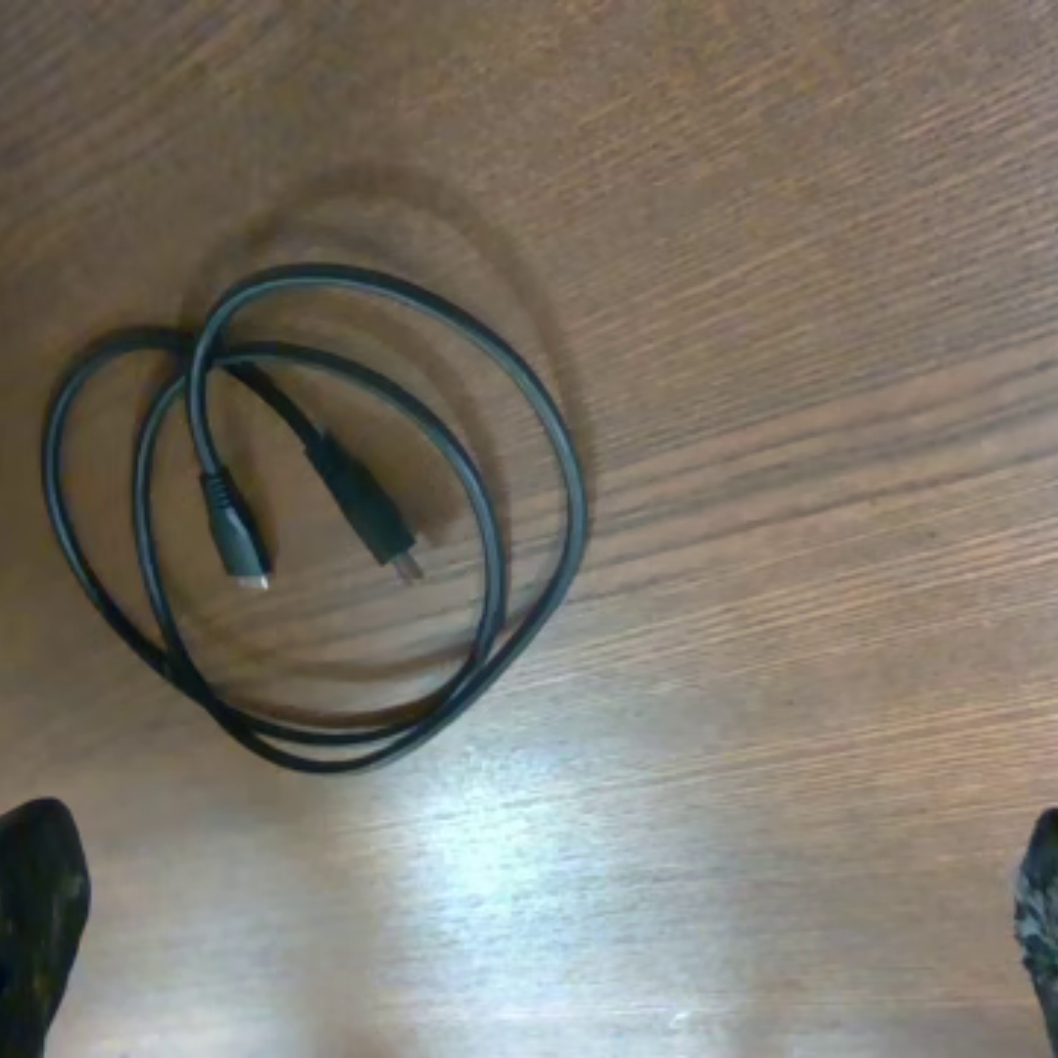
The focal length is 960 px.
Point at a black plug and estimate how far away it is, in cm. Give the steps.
Position in the image: (365, 504)
Endpoints: (320, 437), (416, 581)
Apparent span = √((416 − 320)² + (581 − 437)²) = 173 px
Physical span ≈ 5.5 cm
Depth = focal length × physical span ÷ apparent span = 960 × 5.5 ÷ 173 = 30.5 cm
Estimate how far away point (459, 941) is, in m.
0.380
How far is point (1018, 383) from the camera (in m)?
0.220
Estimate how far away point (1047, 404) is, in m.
0.220
